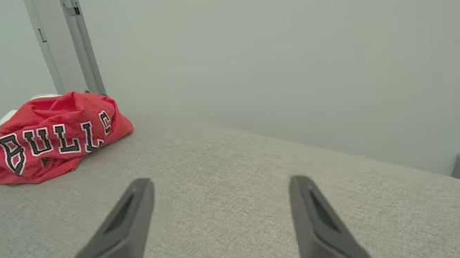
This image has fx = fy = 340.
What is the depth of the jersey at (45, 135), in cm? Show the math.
Actual size ≈ 9.5 cm
Edge pixels: (25, 103), (69, 171)
Size in the image = √((69 - 25)² + (171 - 103)²) = 81 px
Depth = focal length · actual size / size in the image = 340 · 9.5 / 81 = 39.9 cm
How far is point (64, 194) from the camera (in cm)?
37.4
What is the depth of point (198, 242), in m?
0.284
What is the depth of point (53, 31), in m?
0.861
